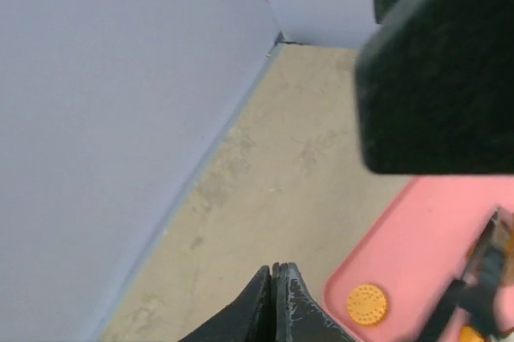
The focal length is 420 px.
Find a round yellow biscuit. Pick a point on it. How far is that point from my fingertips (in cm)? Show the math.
Where the fingertips would meet: pixel (279, 273), depth ≈ 14.8 cm
Round yellow biscuit: pixel (368, 302), depth ≈ 47.0 cm
Ahead = object depth - fingertip depth = 47.0 - 14.8 = 32.2 cm
Right of the fingertips ≈ 8.3 cm
Down from the fingertips ≈ 8.8 cm
Total distance = sqrt(ahead^2 + right^2 + down^2) = sqrt(32.2^2 + 8.3^2 + 8.8^2) = 34.4 cm
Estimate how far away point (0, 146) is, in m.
0.479
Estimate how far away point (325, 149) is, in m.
0.615
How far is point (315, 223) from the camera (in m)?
0.559
